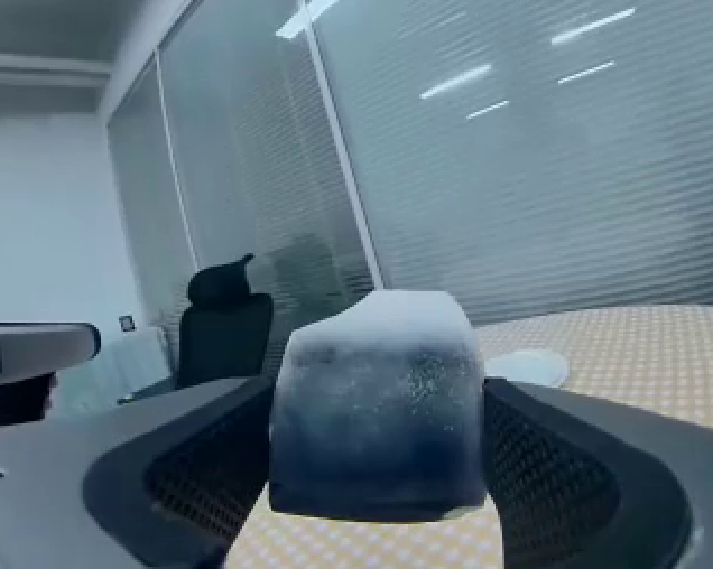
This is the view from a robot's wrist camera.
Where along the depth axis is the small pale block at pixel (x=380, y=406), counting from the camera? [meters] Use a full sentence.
The small pale block at pixel (x=380, y=406) lies at roughly 0.098 m from the camera.
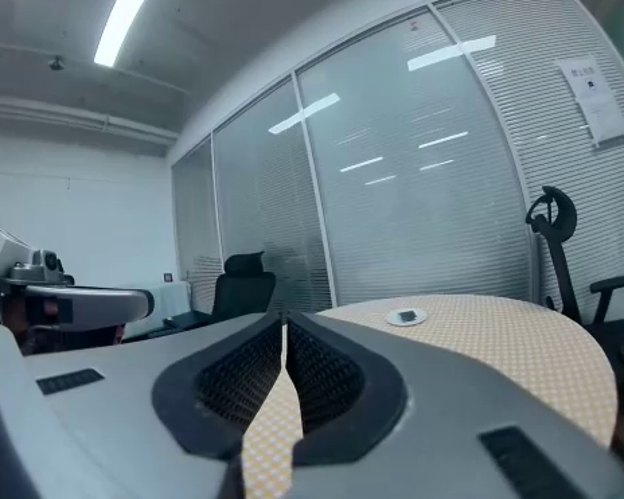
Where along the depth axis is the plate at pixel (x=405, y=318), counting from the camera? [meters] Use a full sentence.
The plate at pixel (x=405, y=318) lies at roughly 0.732 m from the camera.
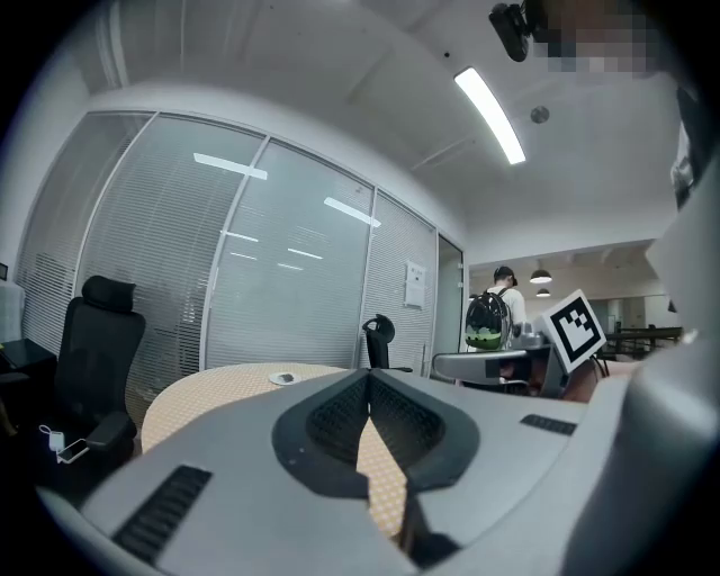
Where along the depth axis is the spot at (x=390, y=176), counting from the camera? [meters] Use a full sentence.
The spot at (x=390, y=176) lies at roughly 1.734 m from the camera.
